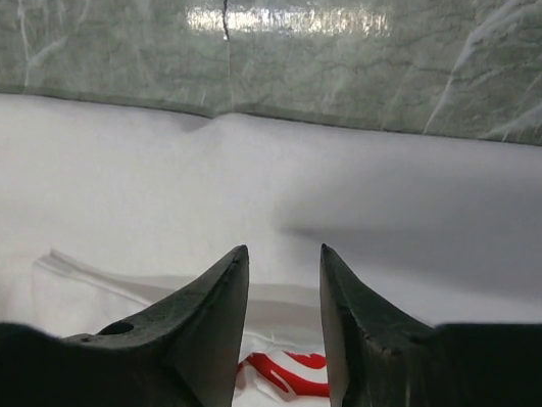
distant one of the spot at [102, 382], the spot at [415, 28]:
spot at [415, 28]
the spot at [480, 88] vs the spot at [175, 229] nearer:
spot at [480, 88]
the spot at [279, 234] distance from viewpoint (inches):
7.2
